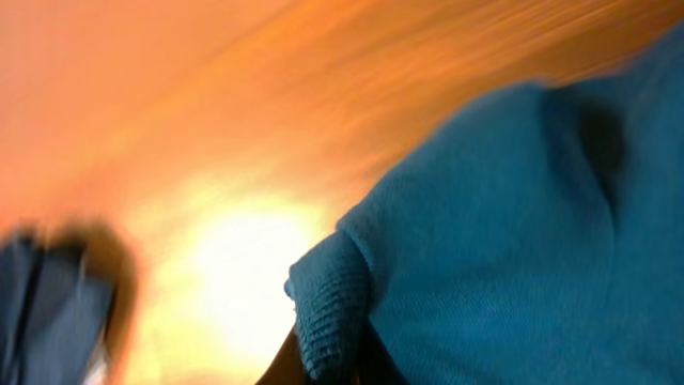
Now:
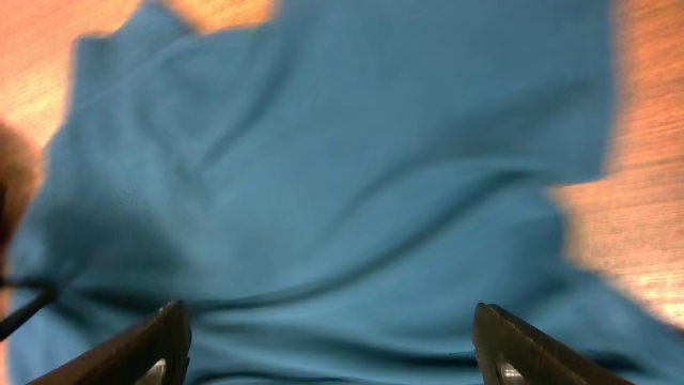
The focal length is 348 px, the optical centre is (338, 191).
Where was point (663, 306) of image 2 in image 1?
out of view
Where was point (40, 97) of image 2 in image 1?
[148, 221]
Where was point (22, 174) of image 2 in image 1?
[131, 280]
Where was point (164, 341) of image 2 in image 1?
on the gripper
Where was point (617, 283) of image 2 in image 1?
out of view
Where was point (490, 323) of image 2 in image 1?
on the gripper
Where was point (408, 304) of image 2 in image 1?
out of view
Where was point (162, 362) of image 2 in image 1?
on the gripper
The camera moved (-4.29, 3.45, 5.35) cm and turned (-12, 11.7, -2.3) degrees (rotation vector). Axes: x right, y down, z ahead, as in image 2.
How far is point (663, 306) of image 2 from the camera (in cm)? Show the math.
Same point in image 1: out of view, so can't triangulate
Depth by eye ≈ 24.9 cm
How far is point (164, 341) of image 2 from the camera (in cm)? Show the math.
Same point in image 1: it moves with the camera, so can't triangulate
Depth by eye ≈ 7.9 cm
